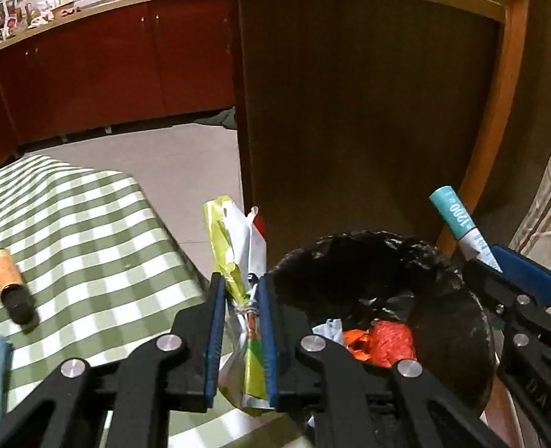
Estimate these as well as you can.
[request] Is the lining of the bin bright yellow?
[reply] No, the lining of the bin is black.
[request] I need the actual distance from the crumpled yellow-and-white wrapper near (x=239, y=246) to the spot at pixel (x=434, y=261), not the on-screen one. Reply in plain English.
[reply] ~9.0 inches
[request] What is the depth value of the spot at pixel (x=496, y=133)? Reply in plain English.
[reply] Approximately 21.2 inches.
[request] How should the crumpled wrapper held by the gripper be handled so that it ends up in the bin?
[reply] Keep a steady grip on it and release it only once it is over the bin's opening.
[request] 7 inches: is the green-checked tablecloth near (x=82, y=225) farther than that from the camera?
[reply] Yes.
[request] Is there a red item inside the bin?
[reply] Yes, there is.
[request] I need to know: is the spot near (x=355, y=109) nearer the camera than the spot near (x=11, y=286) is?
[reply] No.
